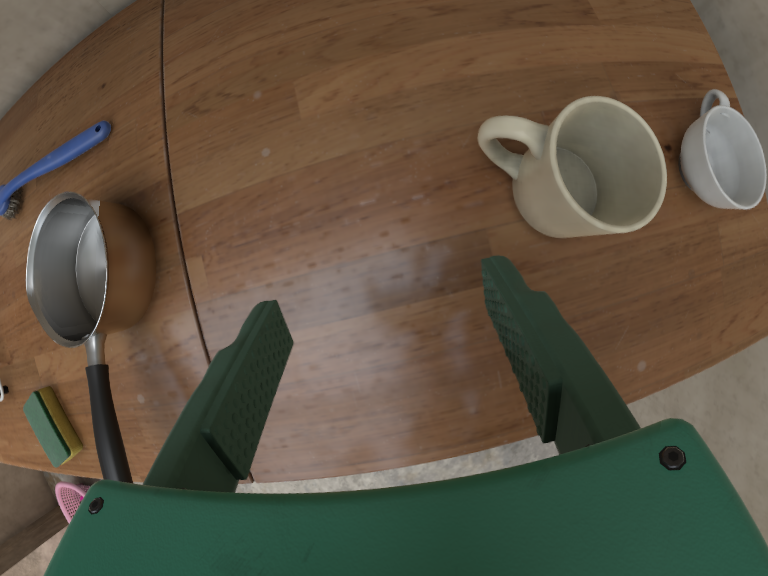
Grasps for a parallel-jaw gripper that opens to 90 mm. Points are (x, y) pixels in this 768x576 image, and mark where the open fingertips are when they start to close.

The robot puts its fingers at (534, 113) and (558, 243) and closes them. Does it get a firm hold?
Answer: Yes

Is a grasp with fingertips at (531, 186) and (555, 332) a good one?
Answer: No

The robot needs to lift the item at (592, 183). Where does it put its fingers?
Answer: [[554, 107], [585, 246]]

